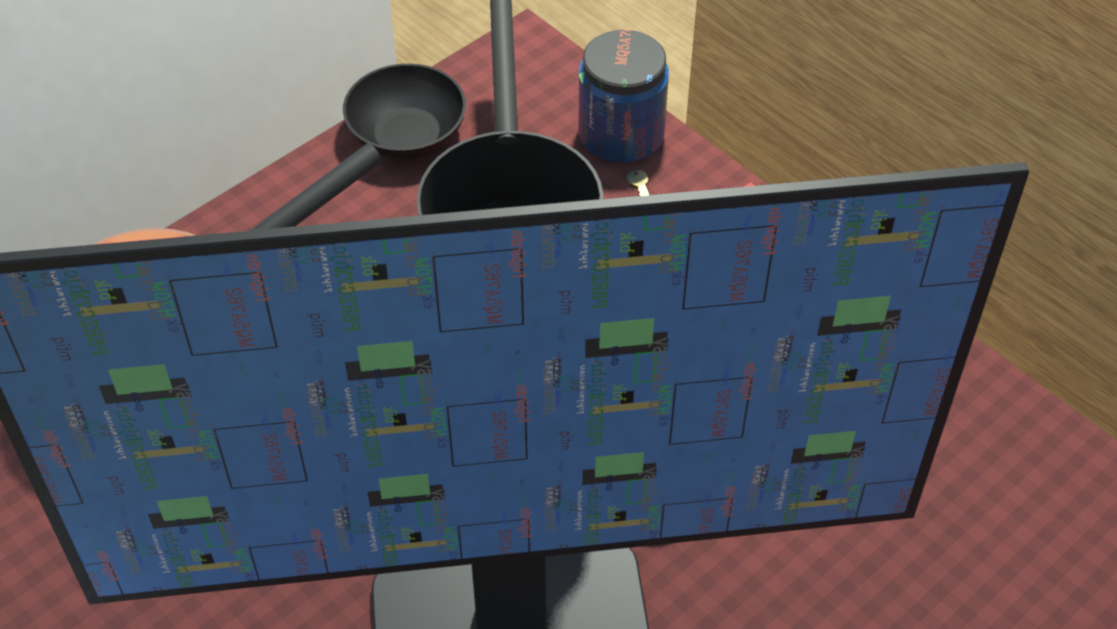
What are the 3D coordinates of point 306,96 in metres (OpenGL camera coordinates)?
(-0.318, 0.275, -2.029)

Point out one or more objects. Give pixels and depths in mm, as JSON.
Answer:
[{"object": "jar", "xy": [622, 96], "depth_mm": 1546}, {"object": "key", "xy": [638, 181], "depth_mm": 1599}]

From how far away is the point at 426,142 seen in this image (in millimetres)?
1631

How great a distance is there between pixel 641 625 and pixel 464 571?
15.2 cm

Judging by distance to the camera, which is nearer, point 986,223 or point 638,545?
point 986,223

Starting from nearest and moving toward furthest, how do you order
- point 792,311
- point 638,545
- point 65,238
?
point 792,311 < point 638,545 < point 65,238

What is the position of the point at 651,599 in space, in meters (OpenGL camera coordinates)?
(0.076, -0.233, -1.314)

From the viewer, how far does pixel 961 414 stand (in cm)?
142.8

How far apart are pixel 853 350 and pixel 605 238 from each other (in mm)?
207

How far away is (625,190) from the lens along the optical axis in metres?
1.59

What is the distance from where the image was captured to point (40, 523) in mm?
1358

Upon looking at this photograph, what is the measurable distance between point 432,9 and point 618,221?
187.3cm

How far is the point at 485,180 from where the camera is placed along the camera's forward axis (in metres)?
1.55

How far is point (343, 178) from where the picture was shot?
4.753ft

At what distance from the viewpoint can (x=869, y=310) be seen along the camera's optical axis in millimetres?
985

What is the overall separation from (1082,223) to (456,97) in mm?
683

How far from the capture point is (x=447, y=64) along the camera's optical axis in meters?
1.71

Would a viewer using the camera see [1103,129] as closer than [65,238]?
Yes
